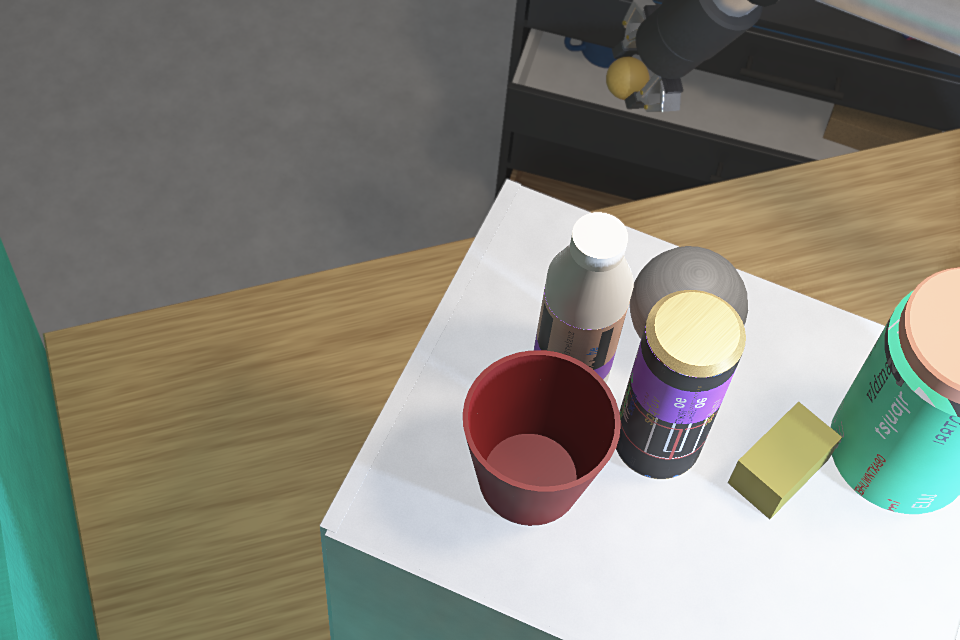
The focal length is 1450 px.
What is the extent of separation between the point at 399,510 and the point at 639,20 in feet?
2.37

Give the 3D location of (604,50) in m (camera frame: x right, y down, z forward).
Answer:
(0.190, -0.412, 2.219)

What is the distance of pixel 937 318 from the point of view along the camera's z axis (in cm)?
75.8

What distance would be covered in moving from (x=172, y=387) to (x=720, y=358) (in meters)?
0.71

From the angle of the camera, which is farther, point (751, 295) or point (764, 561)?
point (751, 295)

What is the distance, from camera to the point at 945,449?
0.78 m

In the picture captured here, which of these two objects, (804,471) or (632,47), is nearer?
(804,471)

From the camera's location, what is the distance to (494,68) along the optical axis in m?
2.71

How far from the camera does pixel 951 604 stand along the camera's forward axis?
2.730ft

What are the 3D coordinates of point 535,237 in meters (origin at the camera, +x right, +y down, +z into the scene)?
(0.036, -0.054, 0.948)

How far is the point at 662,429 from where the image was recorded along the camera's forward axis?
805mm

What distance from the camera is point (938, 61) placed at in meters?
1.99

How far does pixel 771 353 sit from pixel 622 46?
58.5 centimetres

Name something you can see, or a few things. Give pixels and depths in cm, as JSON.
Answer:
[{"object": "ball", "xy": [626, 77], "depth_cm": 141.5}, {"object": "bottle", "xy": [587, 294], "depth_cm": 79.3}]

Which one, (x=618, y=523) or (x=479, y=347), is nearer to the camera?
(x=618, y=523)

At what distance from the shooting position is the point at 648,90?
54.58 inches

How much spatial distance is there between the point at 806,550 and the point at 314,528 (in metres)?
0.55

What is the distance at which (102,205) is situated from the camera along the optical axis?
250.6 cm
